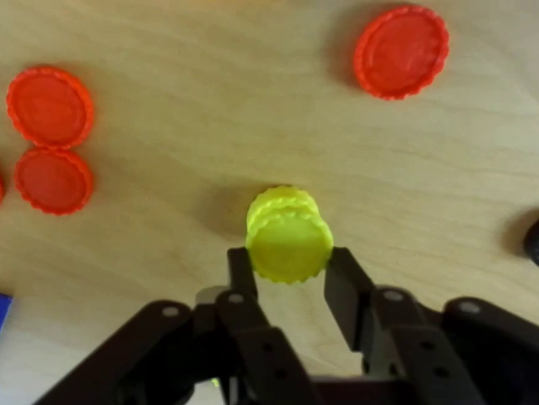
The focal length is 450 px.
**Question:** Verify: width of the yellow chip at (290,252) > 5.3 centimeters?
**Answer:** no

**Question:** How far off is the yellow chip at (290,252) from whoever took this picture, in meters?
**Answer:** Estimated at 0.159 meters.

